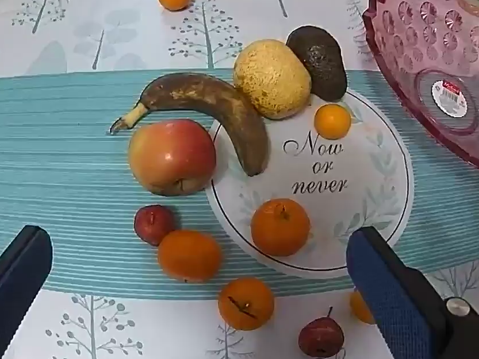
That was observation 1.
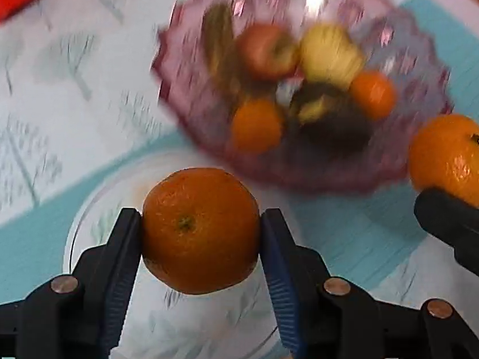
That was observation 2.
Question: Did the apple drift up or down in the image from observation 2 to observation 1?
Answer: Down

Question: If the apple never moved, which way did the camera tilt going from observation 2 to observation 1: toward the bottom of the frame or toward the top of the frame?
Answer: Toward the top of the frame

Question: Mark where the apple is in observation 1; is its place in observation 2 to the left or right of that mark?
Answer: Right

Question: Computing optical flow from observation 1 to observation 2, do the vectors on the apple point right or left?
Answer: Right

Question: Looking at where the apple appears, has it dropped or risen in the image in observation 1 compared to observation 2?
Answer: Dropped

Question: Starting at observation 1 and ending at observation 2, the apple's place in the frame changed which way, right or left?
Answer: Right

